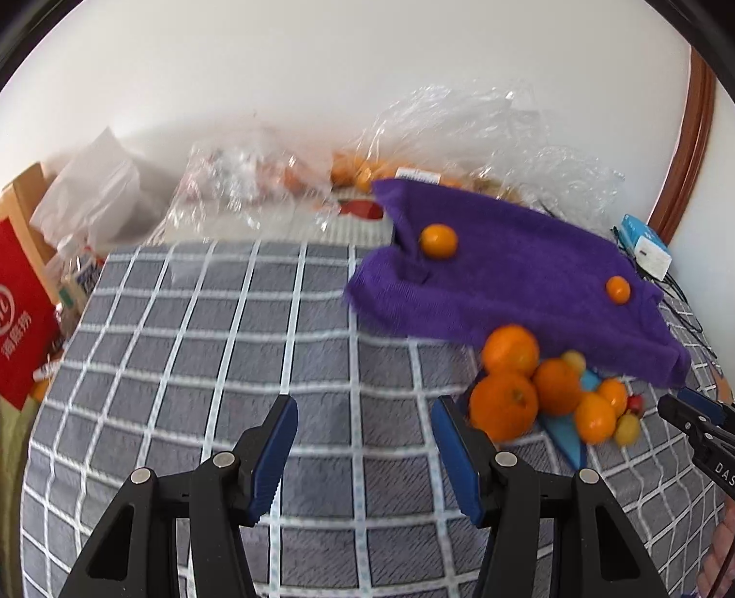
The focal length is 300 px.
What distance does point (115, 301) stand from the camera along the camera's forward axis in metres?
0.19

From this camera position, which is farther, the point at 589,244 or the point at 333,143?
the point at 333,143

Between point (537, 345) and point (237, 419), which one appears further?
point (537, 345)

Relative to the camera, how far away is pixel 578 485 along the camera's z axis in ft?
0.16

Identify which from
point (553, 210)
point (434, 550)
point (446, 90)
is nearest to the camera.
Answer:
point (434, 550)

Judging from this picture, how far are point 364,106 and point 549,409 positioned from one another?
438 mm

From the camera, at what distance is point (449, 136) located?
36.9 centimetres

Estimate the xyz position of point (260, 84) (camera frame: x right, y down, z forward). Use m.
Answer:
(-0.158, -0.328, 0.343)

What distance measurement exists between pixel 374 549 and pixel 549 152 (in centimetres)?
51.3

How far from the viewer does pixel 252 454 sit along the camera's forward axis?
7.2cm

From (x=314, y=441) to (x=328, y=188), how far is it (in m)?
0.21

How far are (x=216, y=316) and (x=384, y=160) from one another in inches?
11.35

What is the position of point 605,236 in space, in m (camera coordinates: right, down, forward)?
(0.416, -0.121, 0.392)

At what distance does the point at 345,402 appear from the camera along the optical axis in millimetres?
160

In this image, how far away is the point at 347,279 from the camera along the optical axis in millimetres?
236

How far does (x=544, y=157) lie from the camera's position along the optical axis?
14.26 inches

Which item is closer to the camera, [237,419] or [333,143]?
[237,419]

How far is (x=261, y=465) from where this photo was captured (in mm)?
69

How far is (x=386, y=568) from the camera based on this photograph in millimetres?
96

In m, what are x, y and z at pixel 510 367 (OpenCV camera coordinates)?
(0.090, 0.041, 0.167)

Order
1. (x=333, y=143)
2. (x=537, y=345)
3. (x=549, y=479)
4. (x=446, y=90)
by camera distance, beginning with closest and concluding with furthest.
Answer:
(x=549, y=479) < (x=537, y=345) < (x=446, y=90) < (x=333, y=143)

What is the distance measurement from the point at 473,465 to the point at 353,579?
9.4 cm

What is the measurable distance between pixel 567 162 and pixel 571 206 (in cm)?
8.1
